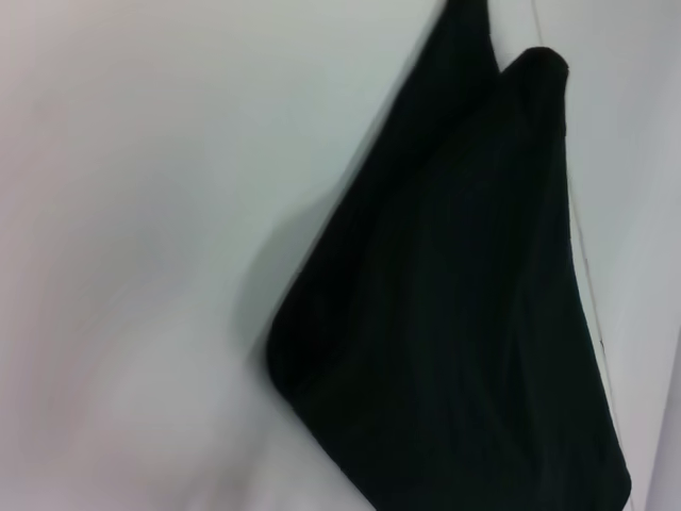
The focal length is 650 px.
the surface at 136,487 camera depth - 14.7 cm
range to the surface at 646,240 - 70.0 cm
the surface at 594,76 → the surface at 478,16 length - 23.3 cm
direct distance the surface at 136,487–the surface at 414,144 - 14.5 cm
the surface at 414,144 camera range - 23.2 cm
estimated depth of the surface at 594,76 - 46.2 cm
